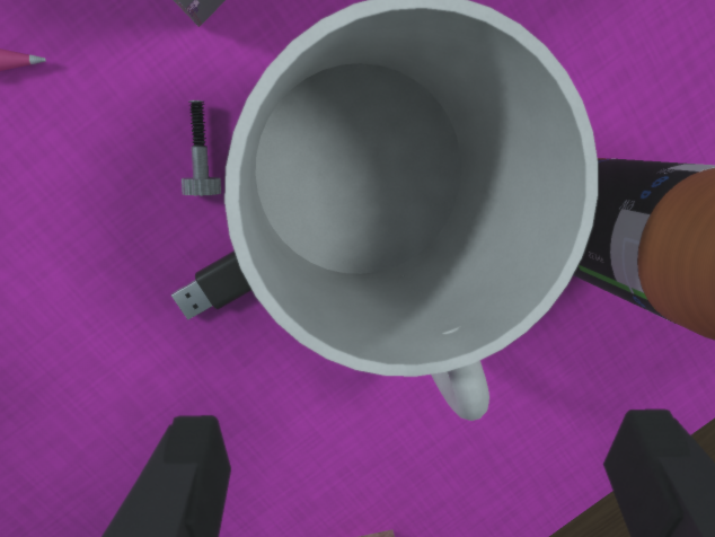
1. depth from camera for the bottle @ column 658, row 239
The bottle @ column 658, row 239 sits about 16.2cm away.
2. what is distance of the point at column 298, row 258 to the camera
22.2cm or so.
3. Would the plug @ column 212, row 287 be more than 15cm from the camera in this shot?
Yes.
4. Which has the lower depth value, the mug @ column 412, row 188 or the point at column 478, row 240?
The nearer one is the point at column 478, row 240.
5. What's the distance from my viewpoint to the bolt @ column 200, row 158?
I'd say 21.2cm.
6. Estimate the true distance between the mug @ column 412, row 188 and the plug @ column 212, row 287.
About 8.8cm apart.
7. What's the z-distance of the point at column 128, row 168 from the camera?
I'd estimate 21.9cm.
8. Which one is deeper in the image, the point at column 437, row 450 or the point at column 122, row 144?
The point at column 437, row 450, it's more distant.
